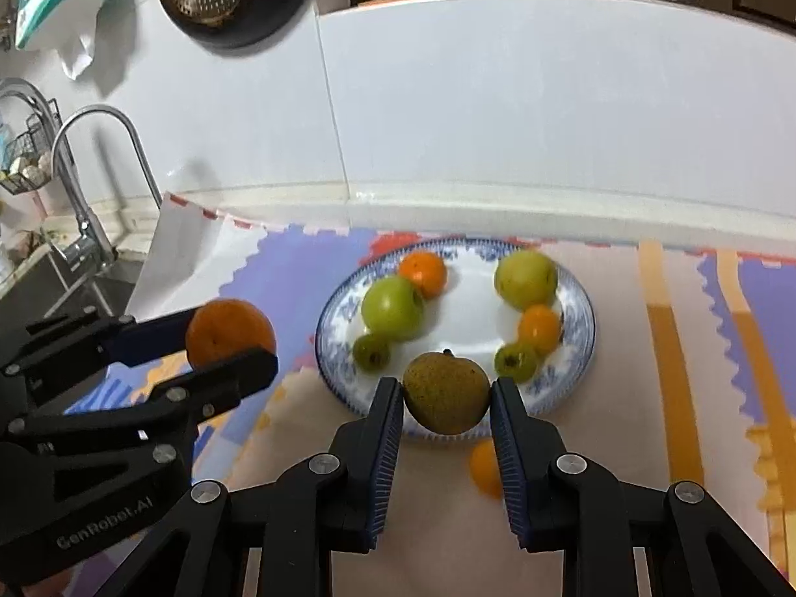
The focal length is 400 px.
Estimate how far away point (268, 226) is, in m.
0.457
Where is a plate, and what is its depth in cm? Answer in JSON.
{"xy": [577, 354], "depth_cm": 26.5}
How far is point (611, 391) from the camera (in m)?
0.250
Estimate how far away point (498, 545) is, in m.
0.178
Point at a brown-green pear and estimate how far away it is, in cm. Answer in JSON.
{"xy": [447, 392], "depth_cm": 11.0}
